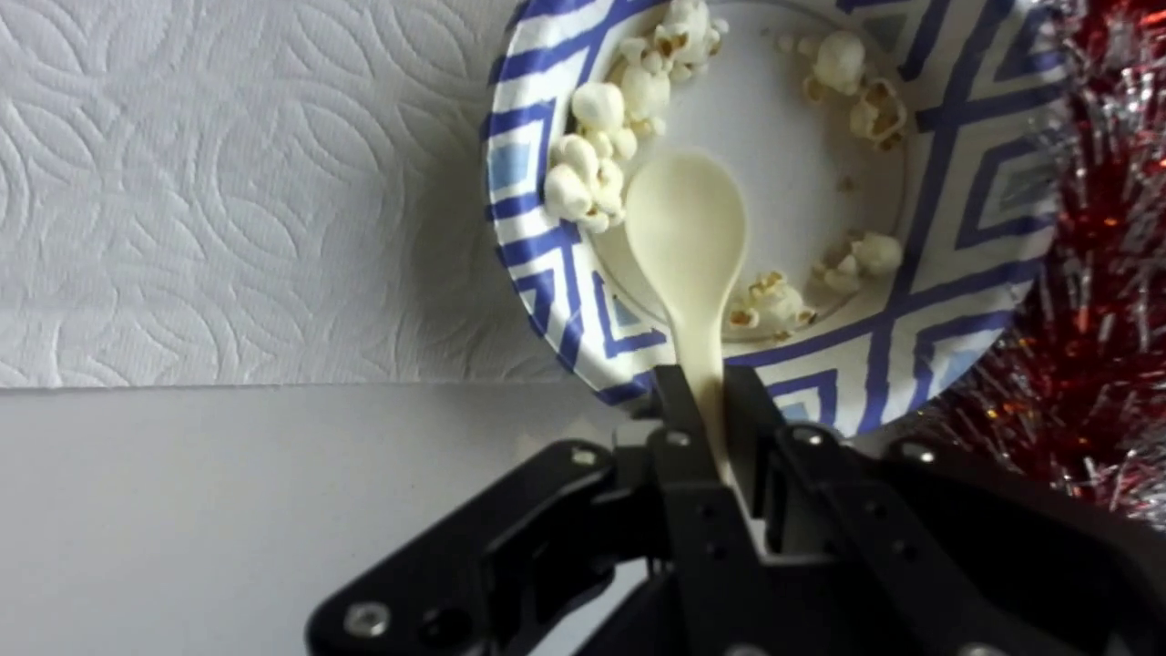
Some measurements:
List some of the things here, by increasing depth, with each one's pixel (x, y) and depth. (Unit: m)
- white popcorn piece: [567, 197], 0.175 m
- white popcorn piece: [598, 108], 0.180 m
- white popcorn piece: [687, 36], 0.183 m
- blue patterned paper plate: [974, 208], 0.186 m
- red silver tinsel garland: [1071, 398], 0.186 m
- white popcorn piece: [646, 93], 0.190 m
- white popcorn piece: [839, 63], 0.190 m
- white paper towel: [193, 192], 0.194 m
- white popcorn piece: [878, 114], 0.195 m
- white popcorn piece: [877, 255], 0.196 m
- white popcorn piece: [781, 306], 0.196 m

